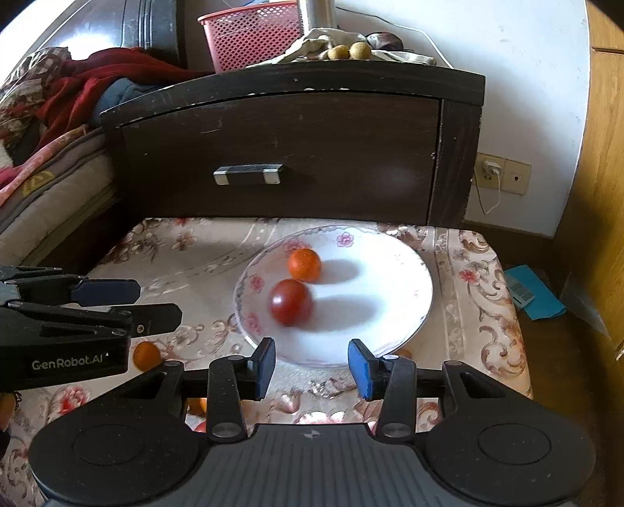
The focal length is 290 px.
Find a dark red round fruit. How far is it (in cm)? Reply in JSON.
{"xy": [289, 298], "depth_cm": 24.6}
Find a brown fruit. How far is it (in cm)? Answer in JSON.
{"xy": [146, 356], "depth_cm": 23.3}
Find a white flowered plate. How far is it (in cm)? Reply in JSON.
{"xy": [373, 289], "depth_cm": 28.8}
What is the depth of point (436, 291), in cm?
28.2
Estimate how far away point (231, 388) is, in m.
0.075
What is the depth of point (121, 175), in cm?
40.1
